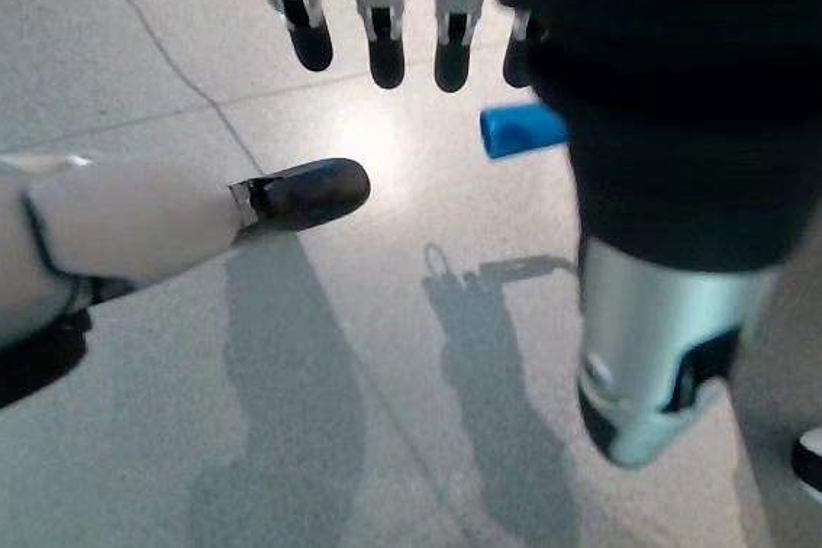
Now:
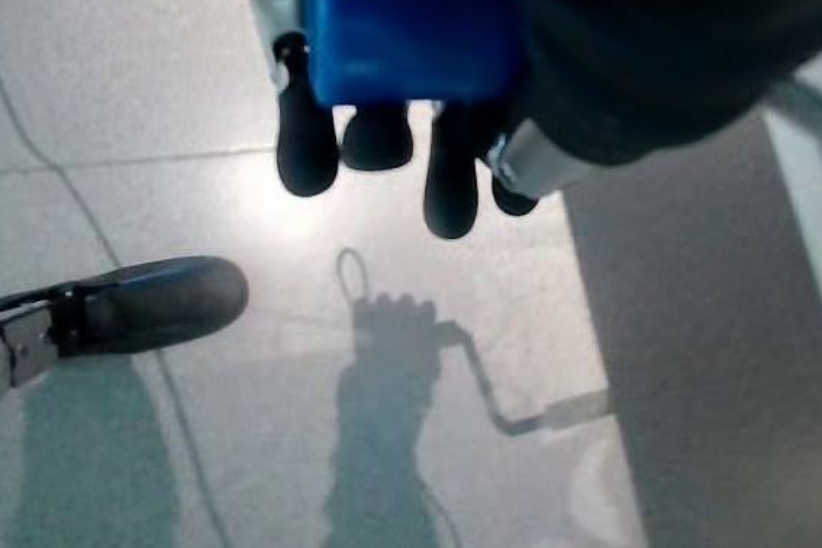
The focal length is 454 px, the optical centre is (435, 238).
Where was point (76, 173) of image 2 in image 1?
[234, 106]
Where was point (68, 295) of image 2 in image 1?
[250, 189]
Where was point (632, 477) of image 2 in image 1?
hidden
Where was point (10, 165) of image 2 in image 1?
[190, 106]
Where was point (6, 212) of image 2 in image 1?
[193, 140]
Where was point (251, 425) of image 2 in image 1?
[384, 280]
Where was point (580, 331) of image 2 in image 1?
hidden
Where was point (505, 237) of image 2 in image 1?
hidden
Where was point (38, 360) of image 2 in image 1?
[243, 227]
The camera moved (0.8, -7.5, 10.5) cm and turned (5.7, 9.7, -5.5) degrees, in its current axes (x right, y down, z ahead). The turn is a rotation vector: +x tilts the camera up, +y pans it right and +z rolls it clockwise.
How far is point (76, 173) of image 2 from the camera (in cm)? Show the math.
In image 1: (234, 106)
Lens distortion: small
Corrected for the turn = (234, 106) rotated by (-5.7, -9.7, 5.5) degrees = (154, 120)
Parallax in x = 154 − 76 = 78 px
Pixels from centre = 154 − 435 = -281 px
Depth = (focal length × move right − pixels from centre × move ahead) ÷ parallax = (454 × 0.8 − (-281) × 10.5) ÷ 78 = (363.2 − (-2950.5)) ÷ 78 = 3313.7 ÷ 78 = 42.5 cm
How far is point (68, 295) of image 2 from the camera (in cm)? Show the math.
In image 1: (250, 189)
Lens distortion: small
Corrected for the turn = (250, 189) rotated by (-5.7, -9.7, 5.5) degrees = (159, 209)
Parallax in x = 159 − 68 = 91 px
Pixels from centre = 159 − 435 = -276 px
Depth = (focal length × move right − pixels from centre × move ahead) ÷ parallax = (454 × 0.8 − (-276) × 10.5) ÷ 91 = (363.2 − (-2898)) ÷ 91 = 3261.2 ÷ 91 = 35.8 cm
